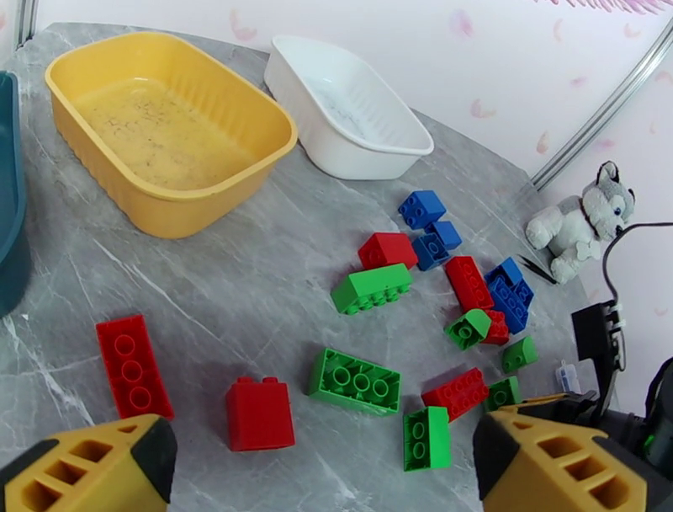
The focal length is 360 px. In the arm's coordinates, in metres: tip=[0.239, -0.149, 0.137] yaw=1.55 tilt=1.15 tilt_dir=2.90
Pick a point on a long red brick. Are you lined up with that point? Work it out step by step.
Long red brick: pixel (134, 367)
Spot straight below the gripper: (234, 457)
Error right in the picture ~ -0.068 m
Error up in the picture ~ 0.040 m
Picture right, in the arm's axes = (cos(yaw), sin(yaw)) = (cos(1.55), sin(1.55)) = (0.021, 1.000)
Picture up, in the arm's axes = (-sin(yaw), cos(yaw)) = (-1.000, 0.021)
Move = error right * picture right + error up * picture up = -0.068 * (0.021, 1.000) + 0.040 * (-1.000, 0.021) = (-0.041, -0.067) m
Target = tip + move = (0.239, -0.149) + (-0.041, -0.067) = (0.198, -0.216) m
Distance to move = sqrt((-0.041)**2 + (-0.067)**2) = 0.079 m
Lined up (within 0.02 m)? 0.079 >= 0.02, so no
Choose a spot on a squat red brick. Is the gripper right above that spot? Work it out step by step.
Squat red brick: pixel (259, 413)
Spot straight below the gripper: (234, 457)
Error right in the picture ~ 0.006 m
Error up in the picture ~ 0.026 m
Picture right, in the arm's axes = (cos(yaw), sin(yaw)) = (cos(1.55), sin(1.55)) = (0.021, 1.000)
Picture up, in the arm's axes = (-sin(yaw), cos(yaw)) = (-1.000, 0.021)
Move = error right * picture right + error up * picture up = 0.006 * (0.021, 1.000) + 0.026 * (-1.000, 0.021) = (-0.026, 0.007) m
Target = tip + move = (0.239, -0.149) + (-0.026, 0.007) = (0.213, -0.142) m
Distance to move = sqrt((-0.026)**2 + 0.007**2) = 0.027 m
Lined up (within 0.02 m)? 0.027 >= 0.02, so no
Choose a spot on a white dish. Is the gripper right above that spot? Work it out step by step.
White dish: pixel (353, 160)
Spot straight below the gripper: (234, 457)
Error right in the picture ~ 0.076 m
Error up in the picture ~ 0.275 m
Picture right, in the arm's axes = (cos(yaw), sin(yaw)) = (cos(1.55), sin(1.55)) = (0.021, 1.000)
Picture up, in the arm's axes = (-sin(yaw), cos(yaw)) = (-1.000, 0.021)
Move = error right * picture right + error up * picture up = 0.076 * (0.021, 1.000) + 0.275 * (-1.000, 0.021) = (-0.273, 0.082) m
Target = tip + move = (0.239, -0.149) + (-0.273, 0.082) = (-0.034, -0.067) m
Distance to move = sqrt((-0.273)**2 + 0.082**2) = 0.285 m
Lined up (within 0.02 m)? 0.285 >= 0.02, so no
